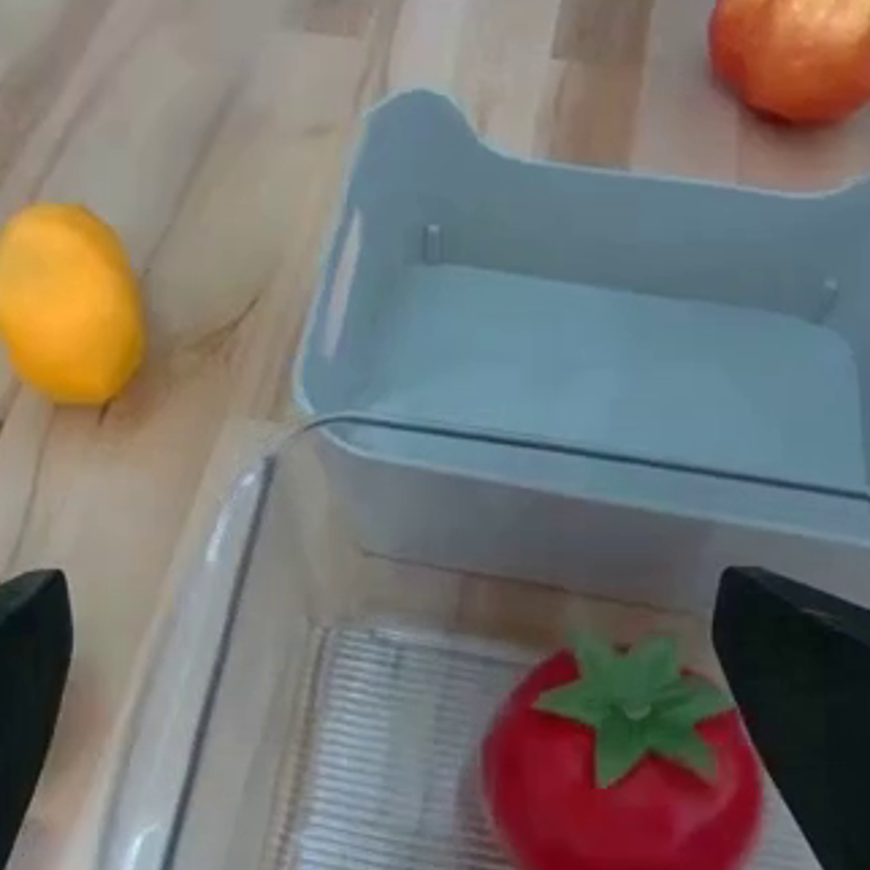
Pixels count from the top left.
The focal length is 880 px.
Image-frame vertical shift to point the gripper at the red tomato at column 624, row 776: Down
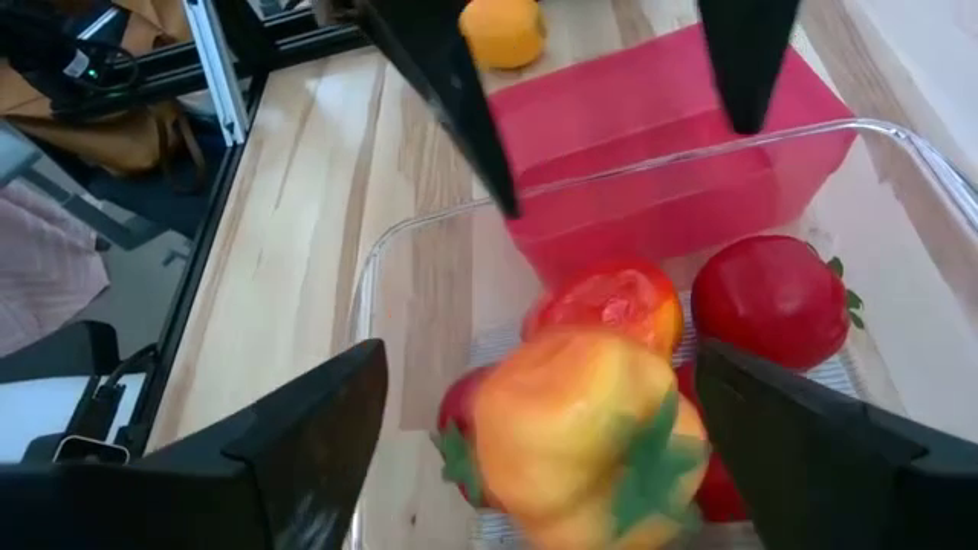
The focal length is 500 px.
Image-frame vertical shift to point the gripper at the red-orange toy fruit at column 573, row 420: Down
